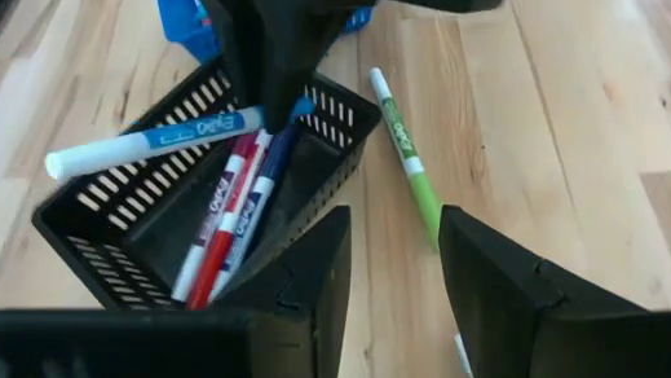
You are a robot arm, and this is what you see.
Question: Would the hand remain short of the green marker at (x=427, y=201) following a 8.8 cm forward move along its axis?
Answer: Yes.

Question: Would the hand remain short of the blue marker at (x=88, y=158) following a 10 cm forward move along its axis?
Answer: No.

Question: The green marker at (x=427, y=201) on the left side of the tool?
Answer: No.

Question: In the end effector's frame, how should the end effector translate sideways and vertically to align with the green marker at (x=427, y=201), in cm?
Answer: 2.8 cm right / 5.3 cm down.

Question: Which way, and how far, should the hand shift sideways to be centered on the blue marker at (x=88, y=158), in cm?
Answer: 11.1 cm left.

